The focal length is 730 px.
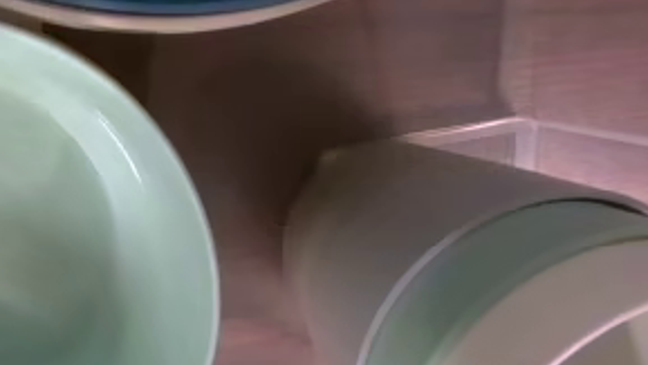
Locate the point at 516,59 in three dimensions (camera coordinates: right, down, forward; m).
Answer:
(0.059, -0.038, 0.244)

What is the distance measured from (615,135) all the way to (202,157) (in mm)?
142

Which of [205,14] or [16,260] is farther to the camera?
[16,260]

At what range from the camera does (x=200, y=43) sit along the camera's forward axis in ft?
0.676

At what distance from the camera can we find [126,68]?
200 millimetres

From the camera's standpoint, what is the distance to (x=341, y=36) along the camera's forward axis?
0.220m

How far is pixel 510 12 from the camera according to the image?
0.780 ft

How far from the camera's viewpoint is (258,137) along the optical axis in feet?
0.722

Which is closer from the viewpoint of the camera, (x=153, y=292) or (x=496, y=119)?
(x=153, y=292)

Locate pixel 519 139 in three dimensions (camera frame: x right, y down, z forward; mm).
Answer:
(62, -13, 253)

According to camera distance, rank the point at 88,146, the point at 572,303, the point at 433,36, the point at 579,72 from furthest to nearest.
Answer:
the point at 579,72 > the point at 433,36 > the point at 88,146 > the point at 572,303

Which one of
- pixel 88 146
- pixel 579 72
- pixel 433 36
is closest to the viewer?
pixel 88 146

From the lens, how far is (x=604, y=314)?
0.116m

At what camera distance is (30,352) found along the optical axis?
0.200 metres

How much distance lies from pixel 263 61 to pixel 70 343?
100 millimetres

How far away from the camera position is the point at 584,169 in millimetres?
265

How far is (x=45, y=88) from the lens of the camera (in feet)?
0.593

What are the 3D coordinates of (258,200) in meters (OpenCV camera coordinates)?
(-0.021, 0.006, 0.226)

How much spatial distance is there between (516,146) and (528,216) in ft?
0.347

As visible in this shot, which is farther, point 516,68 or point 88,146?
point 516,68

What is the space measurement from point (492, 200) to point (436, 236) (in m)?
0.015

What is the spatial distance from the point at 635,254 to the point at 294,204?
115 millimetres
